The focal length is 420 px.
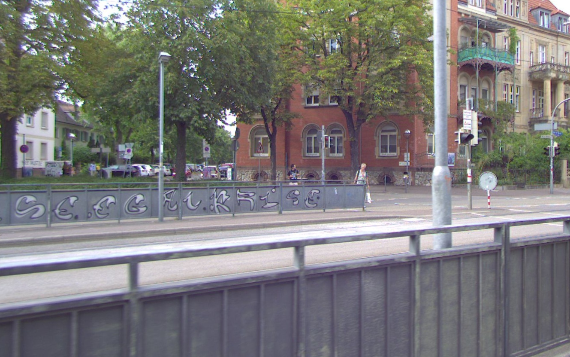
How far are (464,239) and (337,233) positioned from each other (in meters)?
2.54

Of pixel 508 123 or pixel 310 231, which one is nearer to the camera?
pixel 310 231

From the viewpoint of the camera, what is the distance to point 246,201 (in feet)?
39.7

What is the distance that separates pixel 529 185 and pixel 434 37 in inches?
1125

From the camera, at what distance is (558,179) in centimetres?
2867

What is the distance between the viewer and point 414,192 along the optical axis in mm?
22172

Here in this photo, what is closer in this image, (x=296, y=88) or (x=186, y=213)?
(x=186, y=213)

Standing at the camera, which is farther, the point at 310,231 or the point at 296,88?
the point at 296,88

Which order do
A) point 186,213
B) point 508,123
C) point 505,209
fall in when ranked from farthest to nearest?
point 508,123, point 505,209, point 186,213

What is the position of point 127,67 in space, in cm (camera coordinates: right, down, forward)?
(-672, -459, 1877)

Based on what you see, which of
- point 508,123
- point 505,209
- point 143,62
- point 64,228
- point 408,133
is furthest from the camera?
point 508,123

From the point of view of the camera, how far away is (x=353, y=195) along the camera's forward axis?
13.4 m

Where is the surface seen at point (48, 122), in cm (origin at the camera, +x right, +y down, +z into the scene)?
(-2466, -571, 4697)

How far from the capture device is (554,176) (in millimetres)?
28847

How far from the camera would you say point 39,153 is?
4576cm

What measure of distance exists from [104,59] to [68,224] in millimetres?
13420

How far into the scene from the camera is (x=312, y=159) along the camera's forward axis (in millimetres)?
34566

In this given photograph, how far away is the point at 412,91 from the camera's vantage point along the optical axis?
29966 millimetres

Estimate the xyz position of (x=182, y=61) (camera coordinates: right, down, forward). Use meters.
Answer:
(-4.07, -4.54, 17.36)

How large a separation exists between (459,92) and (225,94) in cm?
2417

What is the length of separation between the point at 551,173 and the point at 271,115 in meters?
21.0

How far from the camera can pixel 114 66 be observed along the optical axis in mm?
19284

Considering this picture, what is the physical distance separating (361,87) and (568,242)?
68.8ft
